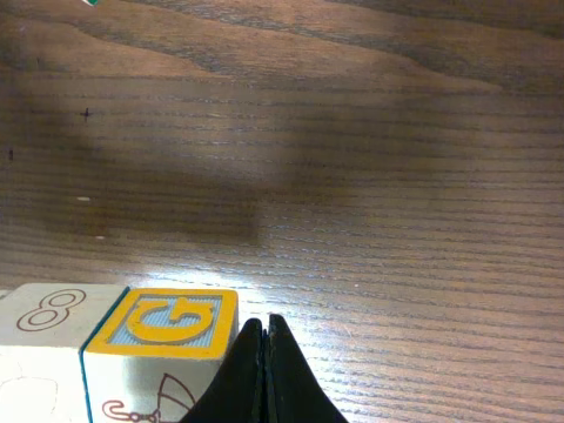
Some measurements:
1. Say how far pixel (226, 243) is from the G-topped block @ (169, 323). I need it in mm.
68mm
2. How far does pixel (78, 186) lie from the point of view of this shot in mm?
154mm
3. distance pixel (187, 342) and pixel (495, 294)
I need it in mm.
124mm
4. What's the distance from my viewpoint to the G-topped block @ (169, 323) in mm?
87mm
